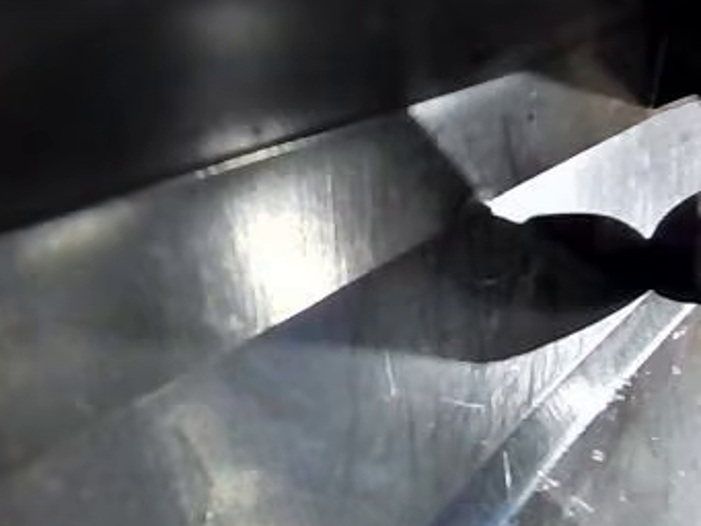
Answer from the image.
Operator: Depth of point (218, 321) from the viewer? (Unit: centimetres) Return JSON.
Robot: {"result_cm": 6.6}
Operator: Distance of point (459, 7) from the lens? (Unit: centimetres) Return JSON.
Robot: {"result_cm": 5.9}
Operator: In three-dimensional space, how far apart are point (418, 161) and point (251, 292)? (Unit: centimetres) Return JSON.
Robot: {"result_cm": 2.4}
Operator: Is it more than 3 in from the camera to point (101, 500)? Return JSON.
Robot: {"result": true}
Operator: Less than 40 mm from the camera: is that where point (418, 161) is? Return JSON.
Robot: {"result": false}
